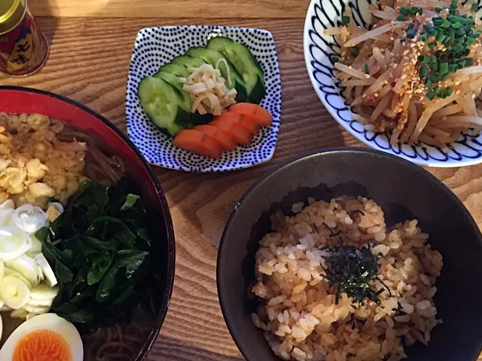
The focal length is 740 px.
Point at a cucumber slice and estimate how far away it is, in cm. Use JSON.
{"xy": [242, 66], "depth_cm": 44.5}
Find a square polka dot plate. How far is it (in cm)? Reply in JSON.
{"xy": [168, 50], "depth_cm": 45.3}
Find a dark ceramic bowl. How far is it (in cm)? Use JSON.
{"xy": [396, 206], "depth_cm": 39.4}
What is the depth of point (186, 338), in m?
0.41
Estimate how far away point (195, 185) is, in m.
0.43
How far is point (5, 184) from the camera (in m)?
0.41
